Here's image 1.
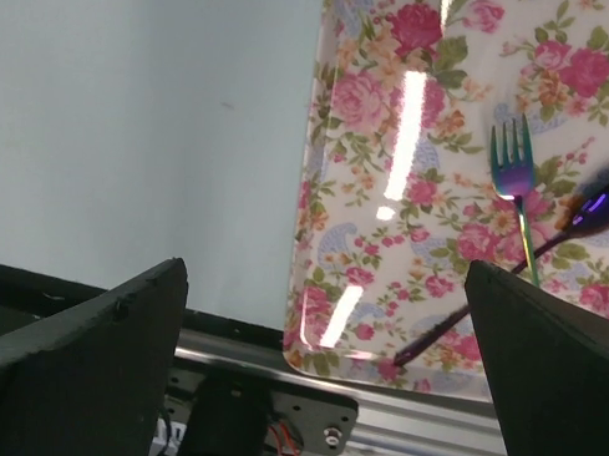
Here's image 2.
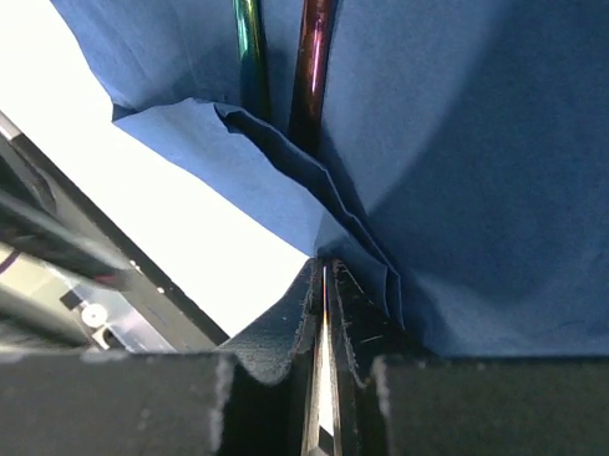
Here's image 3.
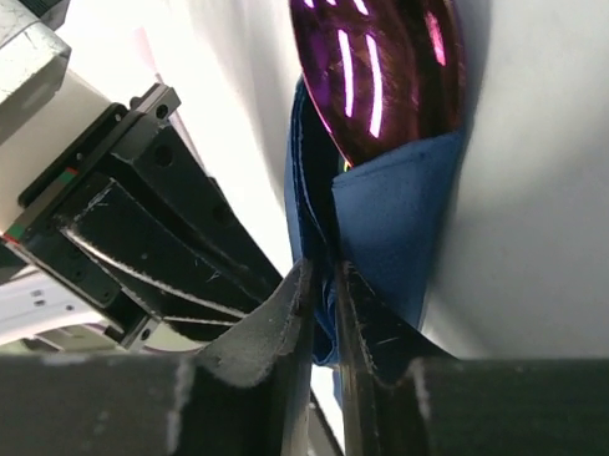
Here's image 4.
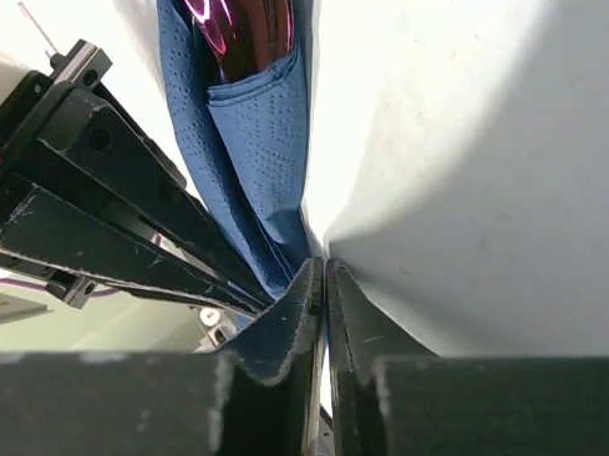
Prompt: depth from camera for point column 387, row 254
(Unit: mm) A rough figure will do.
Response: 118 mm

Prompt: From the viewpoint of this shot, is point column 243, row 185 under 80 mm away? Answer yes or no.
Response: no

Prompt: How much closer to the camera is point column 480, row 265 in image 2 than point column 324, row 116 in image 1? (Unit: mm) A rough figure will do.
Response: 159 mm

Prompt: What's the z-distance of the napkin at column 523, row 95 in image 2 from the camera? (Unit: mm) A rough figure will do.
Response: 77 mm

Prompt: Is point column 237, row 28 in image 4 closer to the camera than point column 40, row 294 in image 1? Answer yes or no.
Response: yes

